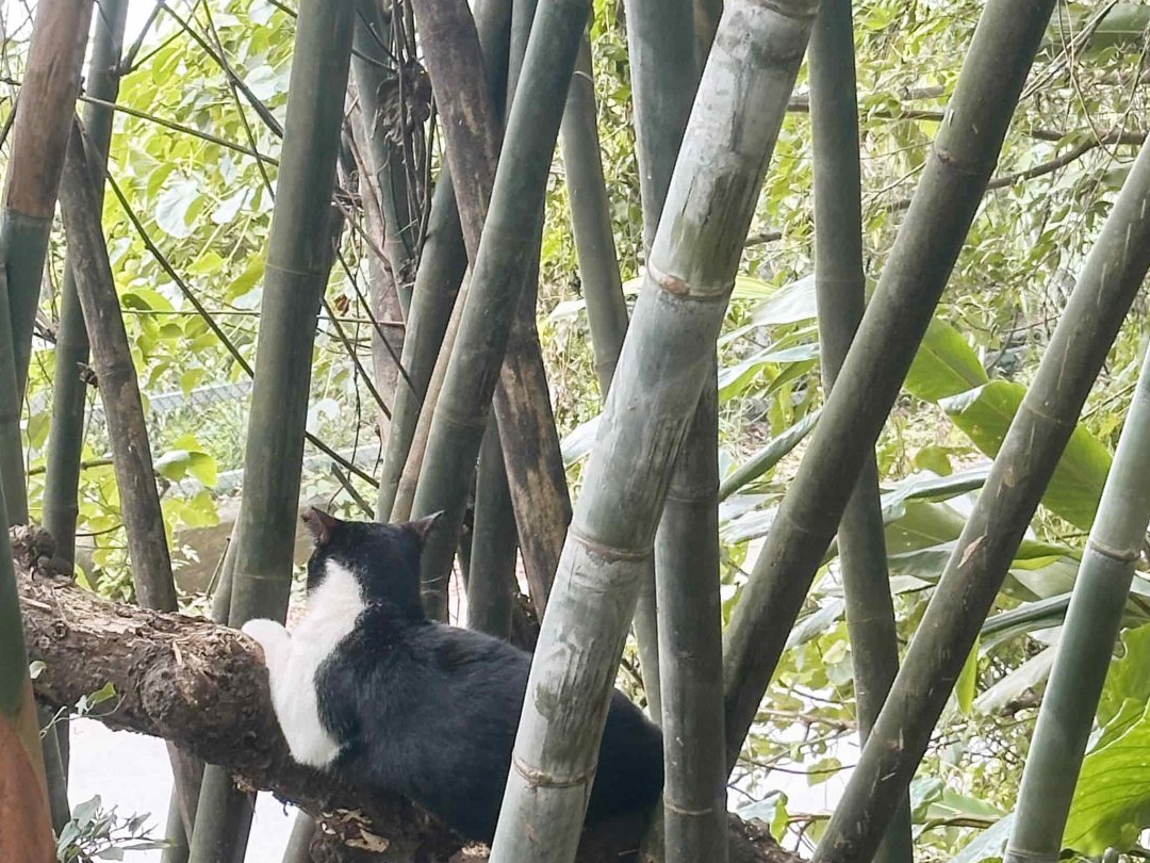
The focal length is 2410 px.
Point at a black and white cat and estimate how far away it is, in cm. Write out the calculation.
Pixel: (419, 688)
Edge pixels: (247, 623), (640, 815)
Apparent size = sqrt((640 - 247)**2 + (815 - 623)**2) = 437 px
Physical size ~ 40.1 cm
Depth = focal length * physical size / apparent size = 2410 * 40.1 / 437 = 221.1 cm
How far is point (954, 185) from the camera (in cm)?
187.4
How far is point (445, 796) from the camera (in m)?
2.133
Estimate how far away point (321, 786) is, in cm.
207.8
